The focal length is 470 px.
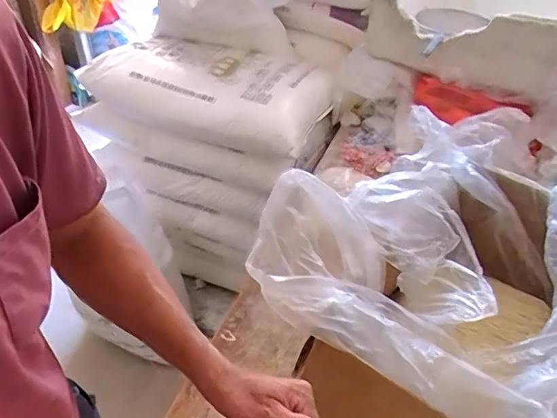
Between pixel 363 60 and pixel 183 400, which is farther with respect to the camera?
pixel 363 60

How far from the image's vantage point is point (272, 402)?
0.46 metres

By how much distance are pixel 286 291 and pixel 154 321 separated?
7.64 inches

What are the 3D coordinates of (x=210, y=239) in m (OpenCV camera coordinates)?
(-0.211, 0.096, 1.464)

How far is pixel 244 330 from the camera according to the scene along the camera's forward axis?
0.86 m

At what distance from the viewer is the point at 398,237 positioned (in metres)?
0.72

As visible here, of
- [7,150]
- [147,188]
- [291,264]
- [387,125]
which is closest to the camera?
[7,150]

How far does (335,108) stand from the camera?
1.28 m

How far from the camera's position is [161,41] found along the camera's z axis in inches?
52.68

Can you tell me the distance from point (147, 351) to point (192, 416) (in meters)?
0.82

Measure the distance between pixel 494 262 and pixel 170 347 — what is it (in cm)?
67.6

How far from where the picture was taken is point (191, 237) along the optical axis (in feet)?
4.97

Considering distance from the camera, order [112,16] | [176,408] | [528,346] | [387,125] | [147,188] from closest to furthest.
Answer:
[528,346], [176,408], [387,125], [147,188], [112,16]

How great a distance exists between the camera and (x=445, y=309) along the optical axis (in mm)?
597

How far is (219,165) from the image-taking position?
1.26 meters

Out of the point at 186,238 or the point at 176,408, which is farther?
the point at 186,238

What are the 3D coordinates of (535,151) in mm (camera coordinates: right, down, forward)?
(594, -133, 1085)

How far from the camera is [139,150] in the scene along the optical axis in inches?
53.29

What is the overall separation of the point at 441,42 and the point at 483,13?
0.661ft

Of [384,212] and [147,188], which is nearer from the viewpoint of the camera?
[384,212]

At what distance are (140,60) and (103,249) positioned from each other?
2.996ft

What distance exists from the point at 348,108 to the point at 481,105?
1.147 ft

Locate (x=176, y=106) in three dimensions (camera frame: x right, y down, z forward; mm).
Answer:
(-270, -274, 1248)
